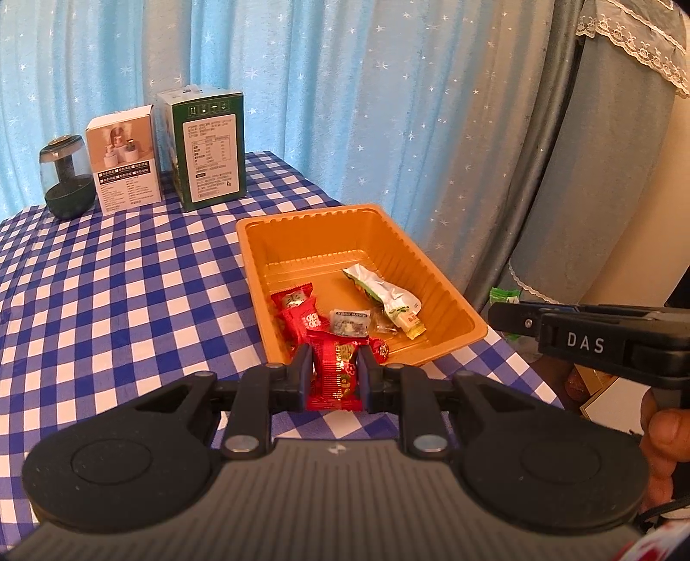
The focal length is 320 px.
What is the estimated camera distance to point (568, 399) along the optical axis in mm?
1099

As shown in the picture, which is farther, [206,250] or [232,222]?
[232,222]

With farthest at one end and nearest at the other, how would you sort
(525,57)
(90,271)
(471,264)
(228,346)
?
1. (471,264)
2. (525,57)
3. (90,271)
4. (228,346)

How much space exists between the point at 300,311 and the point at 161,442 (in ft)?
0.906

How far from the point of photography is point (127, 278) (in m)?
0.393

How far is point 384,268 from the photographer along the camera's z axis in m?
0.452

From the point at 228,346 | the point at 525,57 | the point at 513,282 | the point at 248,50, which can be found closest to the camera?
the point at 228,346

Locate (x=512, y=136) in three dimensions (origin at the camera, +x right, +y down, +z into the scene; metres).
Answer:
(0.624, -0.483, 0.941)

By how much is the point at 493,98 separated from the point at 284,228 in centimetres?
95.6

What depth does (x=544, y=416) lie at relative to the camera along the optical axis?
0.061 metres

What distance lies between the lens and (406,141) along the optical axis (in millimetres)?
935

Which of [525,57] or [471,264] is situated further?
[471,264]

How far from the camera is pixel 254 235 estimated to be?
42.2 cm

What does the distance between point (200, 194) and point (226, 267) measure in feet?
0.613

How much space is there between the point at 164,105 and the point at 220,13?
38.5 cm

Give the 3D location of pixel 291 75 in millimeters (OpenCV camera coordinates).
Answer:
(-123, -545, 763)

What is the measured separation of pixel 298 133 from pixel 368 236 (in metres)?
0.558

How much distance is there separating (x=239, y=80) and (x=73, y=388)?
2.447 ft

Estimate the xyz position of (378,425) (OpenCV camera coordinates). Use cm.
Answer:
(4.1, 14.5, 28.2)

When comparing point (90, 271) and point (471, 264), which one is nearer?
point (90, 271)

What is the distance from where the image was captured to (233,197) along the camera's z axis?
58.0 centimetres

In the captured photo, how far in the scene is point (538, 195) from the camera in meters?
1.034

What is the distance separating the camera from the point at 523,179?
105.2 cm
